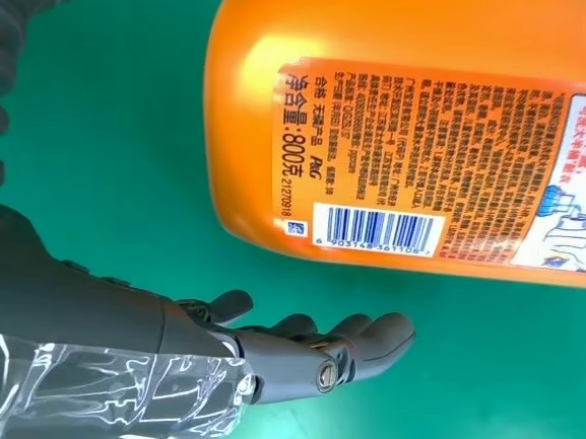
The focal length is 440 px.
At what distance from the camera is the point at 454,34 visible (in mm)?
86

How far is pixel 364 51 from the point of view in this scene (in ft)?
0.29

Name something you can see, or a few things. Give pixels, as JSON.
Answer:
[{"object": "bottle", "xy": [497, 120]}]

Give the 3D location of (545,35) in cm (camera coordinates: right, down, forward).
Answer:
(5.1, -3.7, 8.4)

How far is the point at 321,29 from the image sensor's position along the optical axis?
0.09 metres

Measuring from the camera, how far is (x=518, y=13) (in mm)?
84

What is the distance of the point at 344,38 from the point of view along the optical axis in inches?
3.49

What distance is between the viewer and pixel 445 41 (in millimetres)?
86

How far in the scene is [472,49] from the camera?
8.6 centimetres

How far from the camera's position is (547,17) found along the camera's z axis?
0.08 meters

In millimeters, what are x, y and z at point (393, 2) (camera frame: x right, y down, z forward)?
(21, -44, 88)
